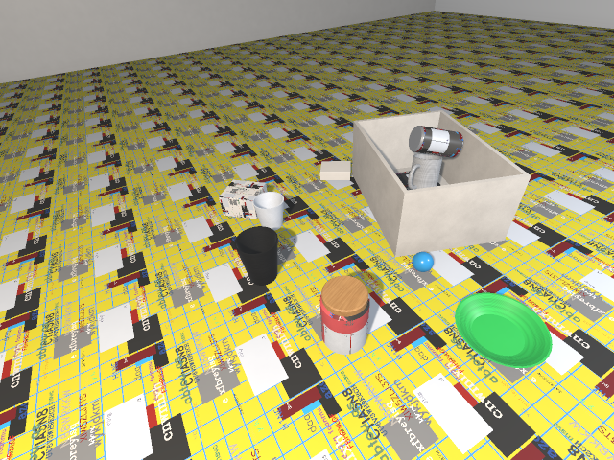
<question>Which of the cup at (259, 263) or the jar at (344, 314) is the shorter distance from the camera?</question>
<answer>Looks like the jar.</answer>
<question>Which is nearest the camera out of the can at (436, 141) and point (247, 258)?</question>
<answer>Point (247, 258), I think.</answer>
<question>Please report the distance between the lens and the box at (241, 198). Roughly is fine.</question>
<answer>I'd estimate 86 centimeters.</answer>
<question>So how far is the cup at (259, 263) from the jar at (344, 314)? Roughly is fine.</question>
<answer>Looks like 22 centimeters.</answer>
<question>In this picture, how far from the camera is point (538, 428)? Roughly is fine.</question>
<answer>Maybe 47 centimeters.</answer>
